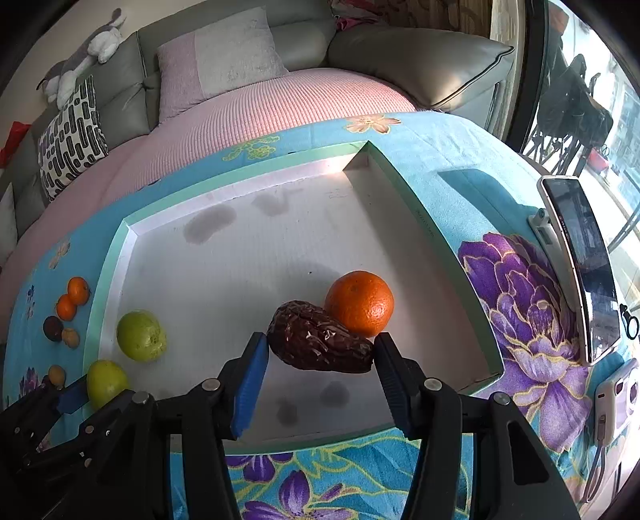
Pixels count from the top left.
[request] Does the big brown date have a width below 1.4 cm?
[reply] nope
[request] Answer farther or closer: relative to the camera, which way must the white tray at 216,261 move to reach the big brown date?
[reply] closer
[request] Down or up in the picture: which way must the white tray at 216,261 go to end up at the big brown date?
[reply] down
